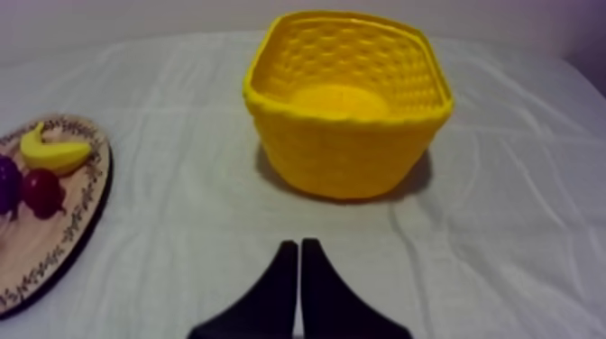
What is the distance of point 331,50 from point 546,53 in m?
0.544

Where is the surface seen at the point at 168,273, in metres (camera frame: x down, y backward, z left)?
(0.089, -0.276, 0.125)

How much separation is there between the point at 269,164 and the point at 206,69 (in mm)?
227

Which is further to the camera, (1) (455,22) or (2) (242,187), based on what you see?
(1) (455,22)

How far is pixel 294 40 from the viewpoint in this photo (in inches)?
15.98

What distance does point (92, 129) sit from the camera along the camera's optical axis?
0.382 m

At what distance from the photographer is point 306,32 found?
40.6 centimetres

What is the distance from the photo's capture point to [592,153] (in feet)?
1.314

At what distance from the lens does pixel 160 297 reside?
259 millimetres

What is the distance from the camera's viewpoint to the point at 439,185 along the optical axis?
0.352 meters

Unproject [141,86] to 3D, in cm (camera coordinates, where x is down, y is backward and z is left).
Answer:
(-12.7, -46.8, 25.7)

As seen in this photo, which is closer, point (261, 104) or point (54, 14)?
point (261, 104)

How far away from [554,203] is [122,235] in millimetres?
466

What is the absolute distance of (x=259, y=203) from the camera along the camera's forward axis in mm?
332

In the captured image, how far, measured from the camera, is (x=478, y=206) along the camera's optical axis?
334 mm

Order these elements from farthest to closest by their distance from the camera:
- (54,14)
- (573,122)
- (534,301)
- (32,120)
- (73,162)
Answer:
(54,14), (573,122), (32,120), (73,162), (534,301)

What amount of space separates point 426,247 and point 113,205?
313 mm

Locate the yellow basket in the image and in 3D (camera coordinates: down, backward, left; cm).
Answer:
[347,135], at (-2.7, -26.2, -2.6)
